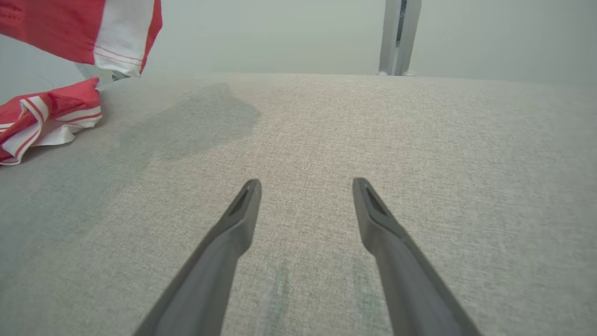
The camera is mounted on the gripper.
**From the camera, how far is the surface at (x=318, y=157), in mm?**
Estimated at 216 mm.

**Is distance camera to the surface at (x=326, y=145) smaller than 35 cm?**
Yep

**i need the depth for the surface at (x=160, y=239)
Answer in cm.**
The camera is 17.9 cm from the surface at (x=160, y=239).

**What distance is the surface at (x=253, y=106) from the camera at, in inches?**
I'd say 11.9 in.

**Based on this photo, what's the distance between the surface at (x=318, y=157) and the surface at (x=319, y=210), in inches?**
They're about 2.3 in apart.

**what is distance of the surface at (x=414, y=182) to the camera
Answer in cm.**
Around 18.3 cm.

